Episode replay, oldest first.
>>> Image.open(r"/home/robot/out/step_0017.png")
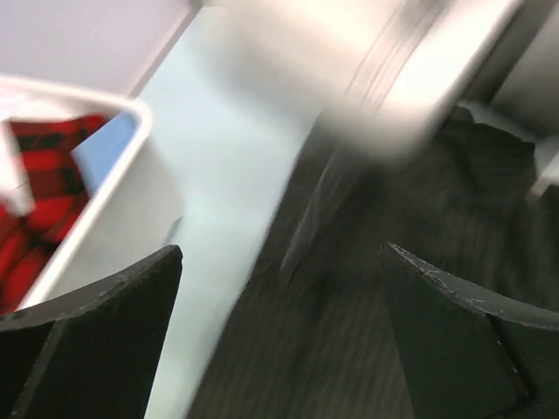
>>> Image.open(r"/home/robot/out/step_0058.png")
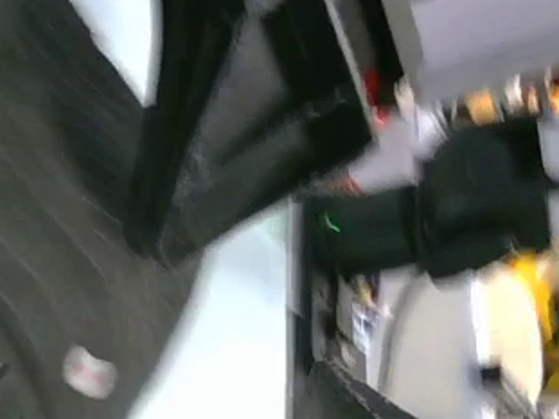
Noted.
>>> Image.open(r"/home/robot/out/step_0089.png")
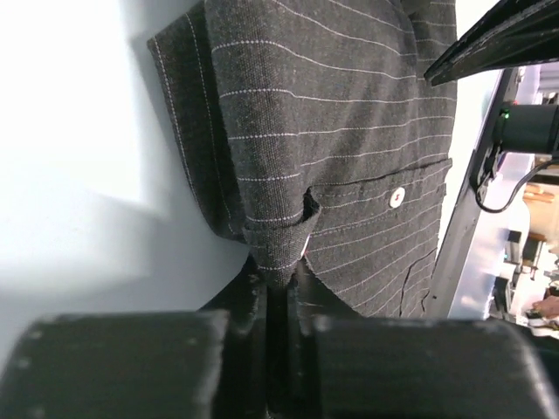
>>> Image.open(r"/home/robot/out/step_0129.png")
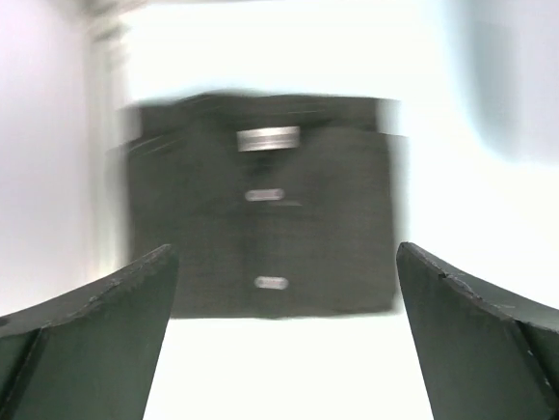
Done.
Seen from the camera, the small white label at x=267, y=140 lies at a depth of 36.7 cm.
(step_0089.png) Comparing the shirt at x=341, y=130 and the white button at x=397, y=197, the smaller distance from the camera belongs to the shirt.
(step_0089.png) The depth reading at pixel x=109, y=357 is 3.1 cm.
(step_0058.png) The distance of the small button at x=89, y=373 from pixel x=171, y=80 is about 10.2 cm.
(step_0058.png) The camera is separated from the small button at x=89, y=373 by 23.4 cm.
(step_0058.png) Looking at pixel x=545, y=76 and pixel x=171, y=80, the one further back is pixel x=545, y=76.
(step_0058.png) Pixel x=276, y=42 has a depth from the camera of 21.4 cm.
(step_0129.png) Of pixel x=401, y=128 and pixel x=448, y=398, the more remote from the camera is pixel x=401, y=128.
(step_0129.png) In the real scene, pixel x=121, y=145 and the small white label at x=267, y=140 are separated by 15.8 cm, point to point.
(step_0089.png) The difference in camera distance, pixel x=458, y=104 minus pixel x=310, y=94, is 19.7 cm.
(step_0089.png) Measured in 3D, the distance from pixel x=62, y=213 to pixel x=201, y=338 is 7.7 cm.
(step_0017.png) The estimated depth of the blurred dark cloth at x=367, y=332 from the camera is 36.1 cm.
